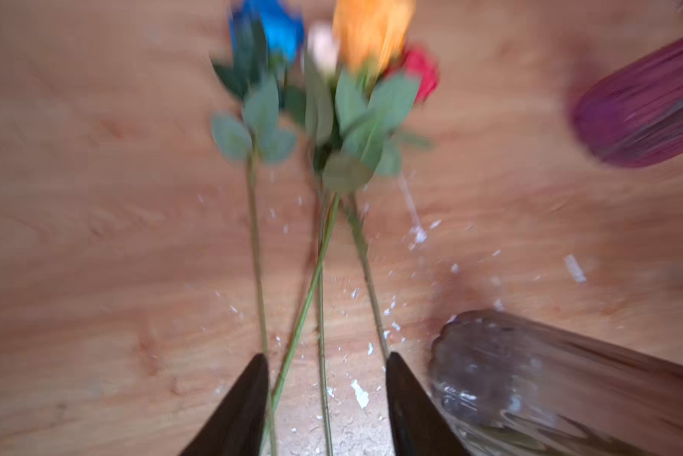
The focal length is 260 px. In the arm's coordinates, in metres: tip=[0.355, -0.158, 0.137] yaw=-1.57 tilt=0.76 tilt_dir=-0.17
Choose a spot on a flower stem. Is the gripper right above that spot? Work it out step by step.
Flower stem: pixel (320, 288)
Spot straight below the gripper: (298, 329)
Offset right in the image ≈ 0.018 m
Offset up in the image ≈ 0.031 m
Image right, in the arm's axes = (cos(yaw), sin(yaw)) = (cos(-1.57), sin(-1.57)) = (0.001, -1.000)
Image up, in the arm's axes = (-sin(yaw), cos(yaw)) = (1.000, 0.001)
Move = offset right × image right + offset up × image up = 0.018 × (0.001, -1.000) + 0.031 × (1.000, 0.001) = (0.031, -0.018) m
New position = tip + move = (0.355, -0.158) + (0.031, -0.018) = (0.386, -0.176) m
Length of the move = √(0.031² + (-0.018)²) = 0.036 m
Lined up (within 0.02 m)? 0.036 ≥ 0.02, so no
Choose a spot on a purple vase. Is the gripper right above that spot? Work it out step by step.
Purple vase: pixel (616, 126)
Spot straight below the gripper: (298, 329)
Offset right in the image ≈ 0.327 m
Offset up in the image ≈ 0.185 m
Image right, in the arm's axes = (cos(yaw), sin(yaw)) = (cos(-1.57), sin(-1.57)) = (0.001, -1.000)
Image up, in the arm's axes = (-sin(yaw), cos(yaw)) = (1.000, 0.001)
Move = offset right × image right + offset up × image up = 0.327 × (0.001, -1.000) + 0.185 × (1.000, 0.001) = (0.185, -0.327) m
New position = tip + move = (0.355, -0.158) + (0.185, -0.327) = (0.540, -0.485) m
Length of the move = √(0.185² + (-0.327)²) = 0.376 m
Lined up (within 0.02 m)? 0.376 ≥ 0.02, so no
